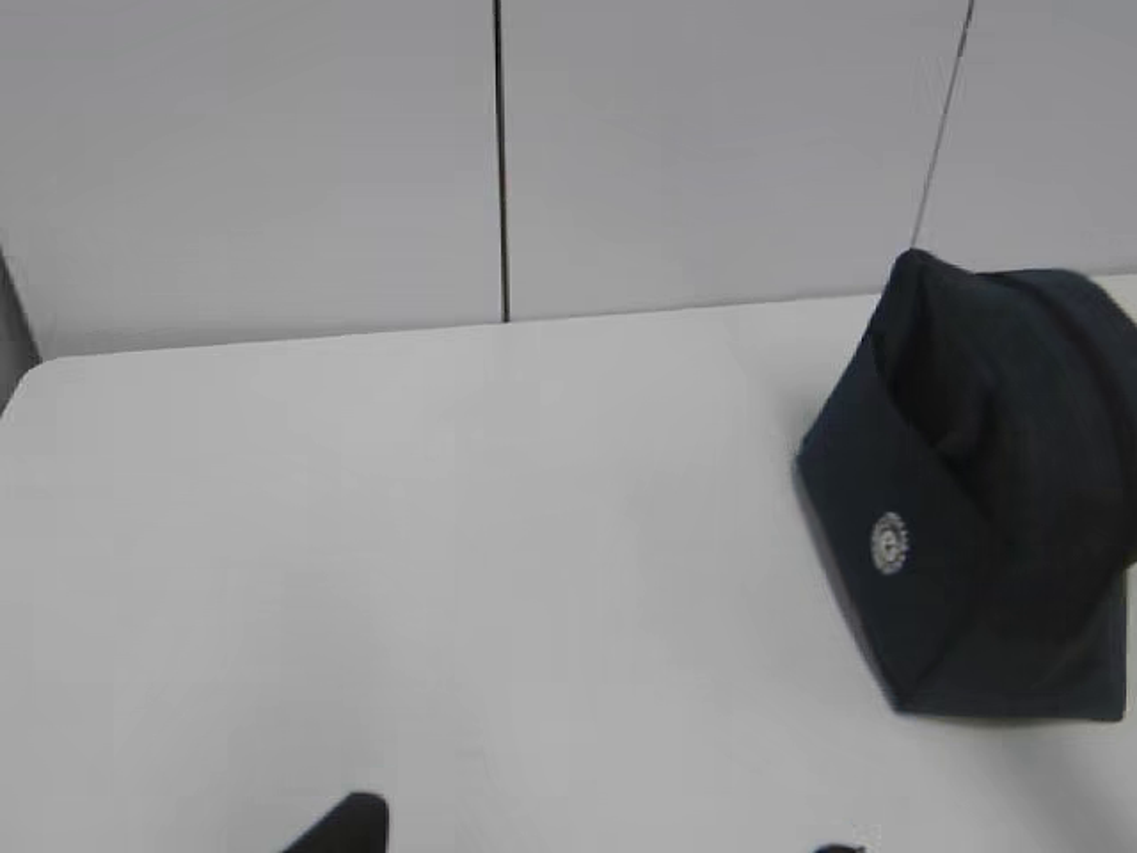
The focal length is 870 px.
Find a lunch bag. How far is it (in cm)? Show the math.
Location: (976, 498)
Opposite edges: (965, 271), (965, 718)
Size in the image = 718 − 271 = 447 px
Real size ≈ 23.9 cm
Distance from the camera = focal length × real size ÷ size in the image = 870 × 23.9 ÷ 447 = 46.5 cm
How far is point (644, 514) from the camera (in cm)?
59.8
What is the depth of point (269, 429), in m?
0.678
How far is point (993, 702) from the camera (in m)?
0.449
